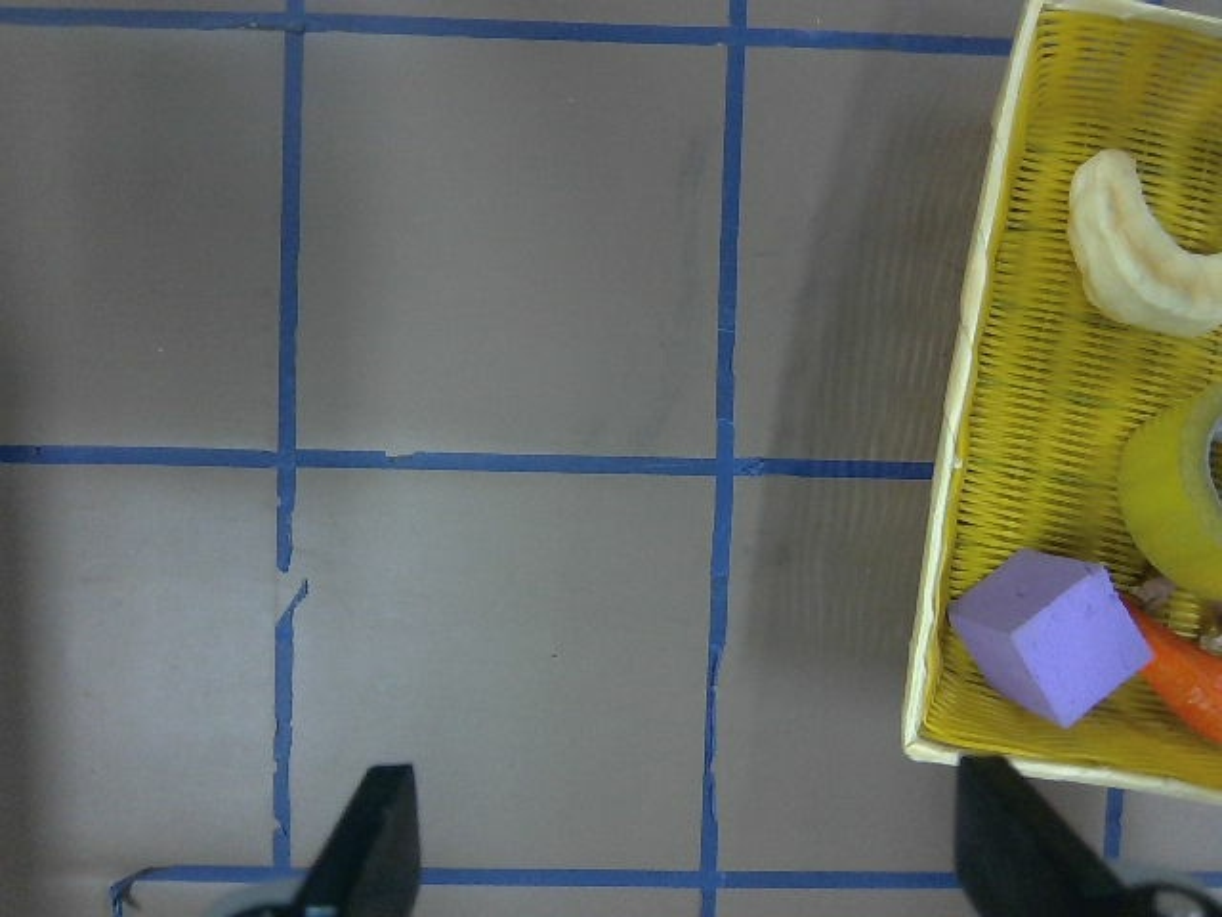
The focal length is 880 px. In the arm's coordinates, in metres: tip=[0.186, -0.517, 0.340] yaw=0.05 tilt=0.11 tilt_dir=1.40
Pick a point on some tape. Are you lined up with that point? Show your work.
Tape: at (711, 822)
Spot straight below the gripper: (626, 568)
Offset right in the picture ≈ 0.047 m
Offset up in the picture ≈ -0.150 m
Picture right, in the arm's axes = (cos(yaw), sin(yaw)) = (cos(0.05), sin(0.05)) = (0.999, 0.050)
Picture up, in the arm's axes = (-sin(yaw), cos(yaw)) = (-0.050, 0.999)
Move = offset right × picture right + offset up × picture up = 0.047 × (0.999, 0.050) + (-0.150) × (-0.050, 0.999) = (0.054, -0.147) m
Goal = tip + move = (0.186, -0.517) + (0.054, -0.147) = (0.240, -0.664) m
Length of the move = √(0.054² + (-0.147)²) = 0.157 m
Lined up (within 0.02 m)? 0.157 ≥ 0.02, so no
